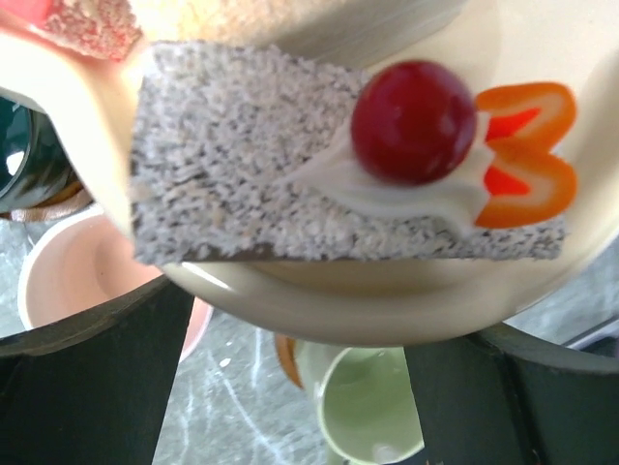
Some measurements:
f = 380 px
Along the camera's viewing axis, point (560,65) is 0.09 m out.
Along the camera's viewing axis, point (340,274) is 0.08 m out.
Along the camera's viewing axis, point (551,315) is 0.37 m out.
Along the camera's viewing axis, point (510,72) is 0.10 m out.
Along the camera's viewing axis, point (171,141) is 0.05 m out.
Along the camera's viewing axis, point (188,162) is 0.05 m out.
